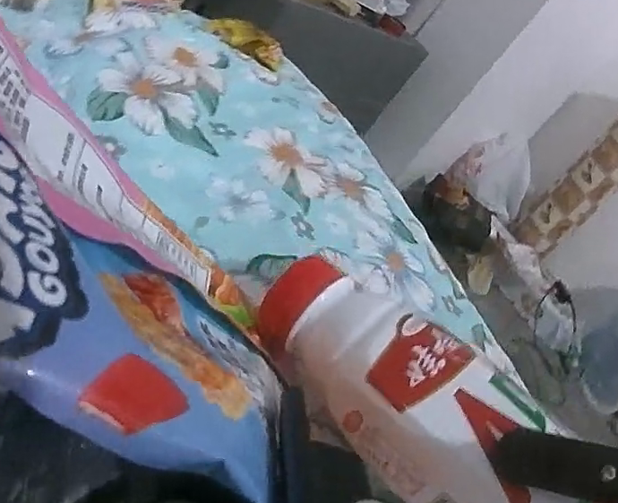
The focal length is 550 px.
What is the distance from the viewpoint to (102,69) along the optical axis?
0.313m

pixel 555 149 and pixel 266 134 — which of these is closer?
pixel 266 134

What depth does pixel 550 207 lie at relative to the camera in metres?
1.749

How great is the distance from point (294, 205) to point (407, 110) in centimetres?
144.2

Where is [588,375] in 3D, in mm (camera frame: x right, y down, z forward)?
(932, 394, 1632)

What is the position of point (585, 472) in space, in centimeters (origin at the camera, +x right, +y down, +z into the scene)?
(9.3, 7.1, 15.7)

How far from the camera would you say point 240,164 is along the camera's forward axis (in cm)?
33.3

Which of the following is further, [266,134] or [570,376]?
[570,376]

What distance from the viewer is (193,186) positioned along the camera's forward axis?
29.4 cm

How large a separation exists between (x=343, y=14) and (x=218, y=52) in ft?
2.965

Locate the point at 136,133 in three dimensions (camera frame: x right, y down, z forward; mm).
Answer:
(-95, -67, 294)

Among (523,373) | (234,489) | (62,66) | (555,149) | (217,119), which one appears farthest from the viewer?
(555,149)

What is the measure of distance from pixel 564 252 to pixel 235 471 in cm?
198.6

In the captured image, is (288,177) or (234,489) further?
(288,177)

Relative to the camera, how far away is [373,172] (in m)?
0.427

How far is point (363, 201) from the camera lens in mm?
383

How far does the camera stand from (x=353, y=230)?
34.5 centimetres

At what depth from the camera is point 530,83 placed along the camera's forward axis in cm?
164.1

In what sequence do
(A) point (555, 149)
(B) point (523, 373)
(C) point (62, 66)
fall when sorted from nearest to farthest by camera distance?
(C) point (62, 66), (B) point (523, 373), (A) point (555, 149)

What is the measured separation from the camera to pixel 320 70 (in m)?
1.304

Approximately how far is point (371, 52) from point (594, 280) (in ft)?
3.664

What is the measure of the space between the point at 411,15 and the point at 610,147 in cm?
76.6
